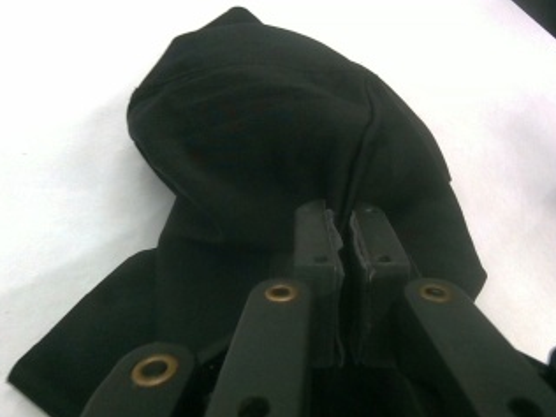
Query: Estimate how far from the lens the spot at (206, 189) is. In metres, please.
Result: 0.142 metres.
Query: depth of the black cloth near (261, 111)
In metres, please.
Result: 0.144 metres.
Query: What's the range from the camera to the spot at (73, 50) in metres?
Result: 0.189 metres.
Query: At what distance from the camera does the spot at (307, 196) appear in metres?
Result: 0.149 metres.
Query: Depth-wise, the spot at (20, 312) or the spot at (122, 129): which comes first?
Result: The spot at (20, 312).
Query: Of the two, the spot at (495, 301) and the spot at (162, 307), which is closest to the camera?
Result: The spot at (162, 307).
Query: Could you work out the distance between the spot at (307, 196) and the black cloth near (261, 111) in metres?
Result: 0.036 metres.
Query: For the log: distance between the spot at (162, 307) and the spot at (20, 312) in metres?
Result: 0.049 metres.
